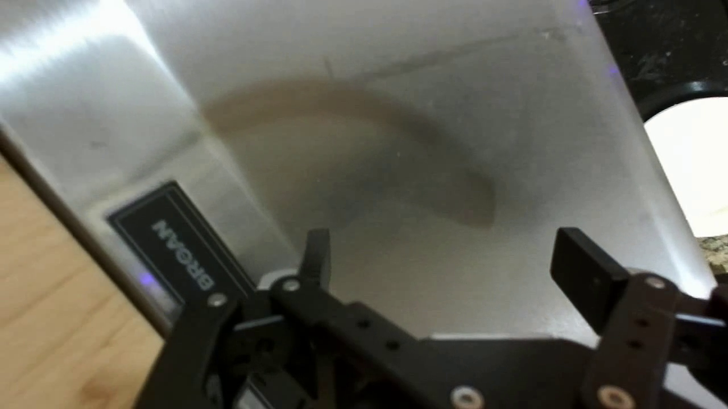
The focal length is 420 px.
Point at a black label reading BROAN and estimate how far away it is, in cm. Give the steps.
Pixel: (182, 241)
Opposite edges: (153, 274), (212, 229)
Apparent span = √((212 − 153)² + (274 − 229)²) = 74 px
Physical span ≈ 2.8 cm
Depth = focal length × physical span / apparent span = 420 × 2.8 / 74 = 15.9 cm
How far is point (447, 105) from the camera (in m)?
0.168
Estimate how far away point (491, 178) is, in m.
0.176
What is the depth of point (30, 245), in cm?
11.7
